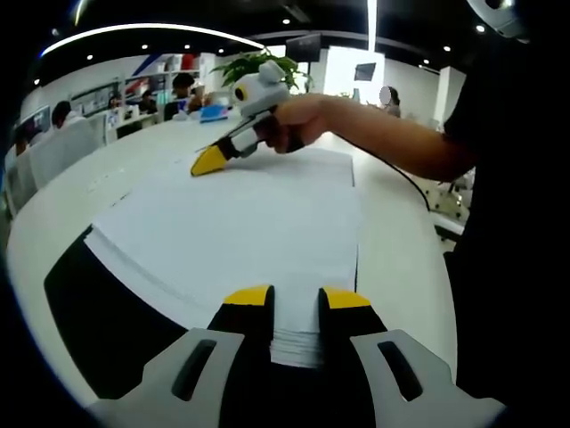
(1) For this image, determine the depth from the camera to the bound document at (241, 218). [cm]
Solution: About 18.5 cm
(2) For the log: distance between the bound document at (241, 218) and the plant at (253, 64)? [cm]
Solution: About 65.1 cm
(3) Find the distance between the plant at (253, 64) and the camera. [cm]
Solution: About 53.6 cm
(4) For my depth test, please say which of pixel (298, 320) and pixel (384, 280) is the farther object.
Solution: Pixel (384, 280)
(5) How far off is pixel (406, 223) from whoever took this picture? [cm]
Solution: About 20.2 cm
